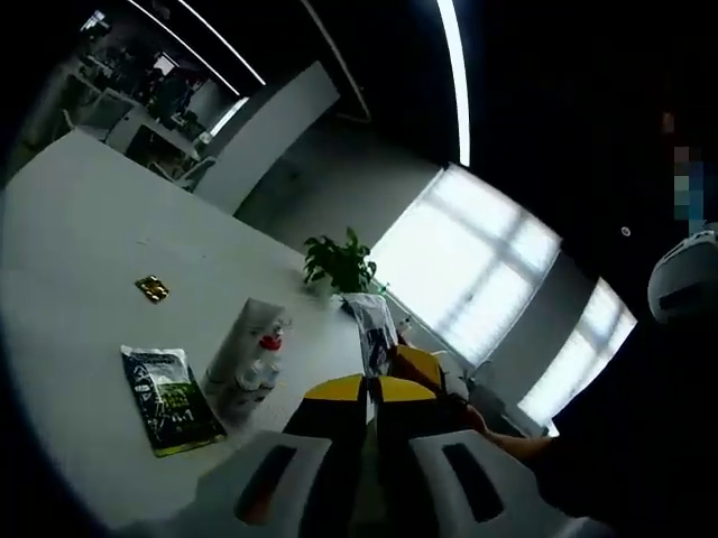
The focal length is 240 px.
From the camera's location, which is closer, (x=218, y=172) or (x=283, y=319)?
(x=283, y=319)

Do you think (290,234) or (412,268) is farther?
(290,234)

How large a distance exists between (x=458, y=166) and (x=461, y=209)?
0.65 meters

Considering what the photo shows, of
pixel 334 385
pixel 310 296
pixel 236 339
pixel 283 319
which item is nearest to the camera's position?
pixel 334 385

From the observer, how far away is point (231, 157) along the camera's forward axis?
2343 millimetres

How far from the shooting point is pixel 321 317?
3.093 ft

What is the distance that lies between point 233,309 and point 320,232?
2.59 meters

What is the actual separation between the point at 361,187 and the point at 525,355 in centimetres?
283.6

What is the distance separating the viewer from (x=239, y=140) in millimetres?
2271

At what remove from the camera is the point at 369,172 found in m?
3.06

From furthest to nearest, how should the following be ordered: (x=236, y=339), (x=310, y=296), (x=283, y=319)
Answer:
(x=310, y=296)
(x=283, y=319)
(x=236, y=339)

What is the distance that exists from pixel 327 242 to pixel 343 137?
2969mm

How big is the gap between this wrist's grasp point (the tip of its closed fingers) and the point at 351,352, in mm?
782

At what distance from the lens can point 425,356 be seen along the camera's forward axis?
0.16m

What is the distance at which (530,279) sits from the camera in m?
2.13

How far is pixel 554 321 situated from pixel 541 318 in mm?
184

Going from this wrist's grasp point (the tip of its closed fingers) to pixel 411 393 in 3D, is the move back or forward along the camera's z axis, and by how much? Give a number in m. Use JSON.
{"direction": "back", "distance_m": 0.039}

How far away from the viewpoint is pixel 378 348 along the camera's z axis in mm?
136

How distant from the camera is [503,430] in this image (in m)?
1.44

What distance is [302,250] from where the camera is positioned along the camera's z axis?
3.04m

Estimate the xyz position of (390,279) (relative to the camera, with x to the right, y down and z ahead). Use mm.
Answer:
(309, 116, 2673)

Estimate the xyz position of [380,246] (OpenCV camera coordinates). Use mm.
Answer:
(205, -277, 2806)

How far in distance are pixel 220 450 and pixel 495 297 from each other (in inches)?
101.56

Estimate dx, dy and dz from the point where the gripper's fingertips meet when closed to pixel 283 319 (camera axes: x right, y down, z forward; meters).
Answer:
(-0.109, 0.020, 0.188)

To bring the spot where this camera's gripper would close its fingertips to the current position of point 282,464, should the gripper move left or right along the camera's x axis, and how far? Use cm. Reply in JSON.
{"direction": "left", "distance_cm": 1.9}

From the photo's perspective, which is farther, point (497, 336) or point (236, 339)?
point (497, 336)

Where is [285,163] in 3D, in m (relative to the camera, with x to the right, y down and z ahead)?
(-1.306, -1.778, 3.546)
